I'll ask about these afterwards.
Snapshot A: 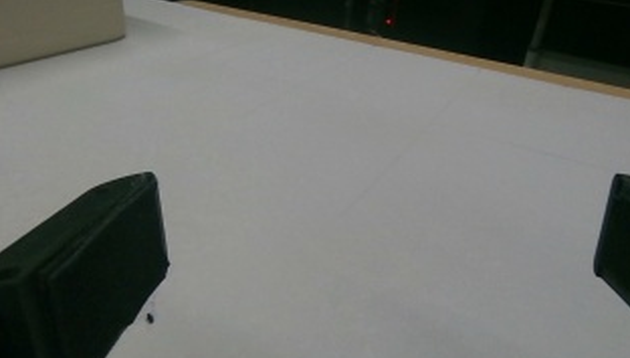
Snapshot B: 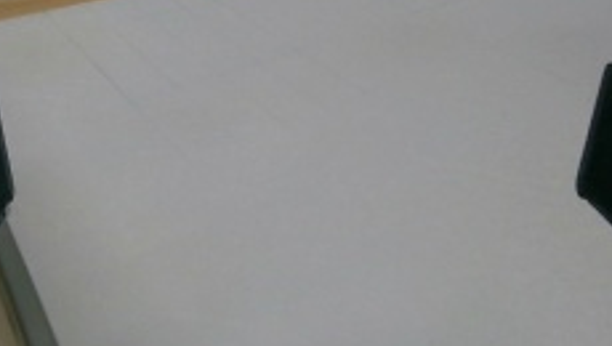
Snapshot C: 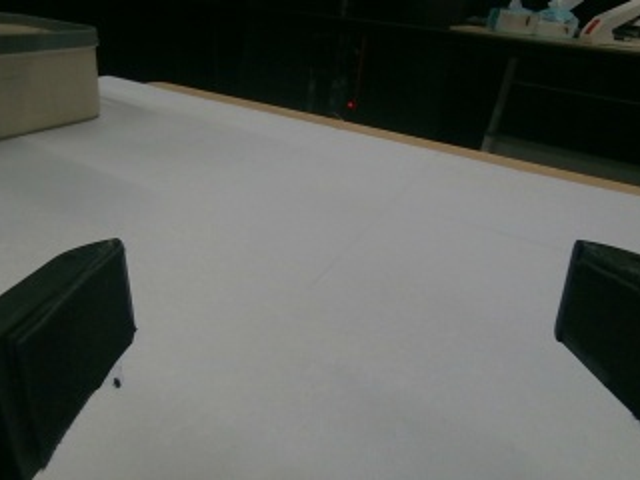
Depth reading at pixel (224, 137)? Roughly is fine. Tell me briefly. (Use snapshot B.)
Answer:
Somewhere near 30 cm.
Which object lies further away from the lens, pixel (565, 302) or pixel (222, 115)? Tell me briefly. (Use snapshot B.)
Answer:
Pixel (222, 115), it's more distant.
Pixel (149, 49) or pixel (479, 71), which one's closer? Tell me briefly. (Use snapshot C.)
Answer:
Pixel (149, 49), I think.
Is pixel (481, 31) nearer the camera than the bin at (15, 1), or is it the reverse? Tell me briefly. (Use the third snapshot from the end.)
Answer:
It's the bin at (15, 1).
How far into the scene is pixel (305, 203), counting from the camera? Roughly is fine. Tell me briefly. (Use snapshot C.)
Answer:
I'd say 33 cm.
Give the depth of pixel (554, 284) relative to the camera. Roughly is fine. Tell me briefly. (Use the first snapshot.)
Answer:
Pixel (554, 284) sits about 19 cm away.
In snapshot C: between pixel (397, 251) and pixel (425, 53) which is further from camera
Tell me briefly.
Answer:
Pixel (425, 53) is further.
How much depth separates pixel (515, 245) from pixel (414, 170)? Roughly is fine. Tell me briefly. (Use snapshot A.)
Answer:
by 5 cm
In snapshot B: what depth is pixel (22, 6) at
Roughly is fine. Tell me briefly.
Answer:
45 cm or so.
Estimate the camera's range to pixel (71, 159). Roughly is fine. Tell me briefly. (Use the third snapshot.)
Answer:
Roughly 36 cm.
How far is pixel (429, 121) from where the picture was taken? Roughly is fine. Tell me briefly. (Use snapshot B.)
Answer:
Roughly 33 cm.
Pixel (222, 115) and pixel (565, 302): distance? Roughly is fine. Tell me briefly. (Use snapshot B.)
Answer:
Approximately 19 cm.
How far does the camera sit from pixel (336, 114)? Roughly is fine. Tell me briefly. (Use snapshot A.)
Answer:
Around 33 cm.
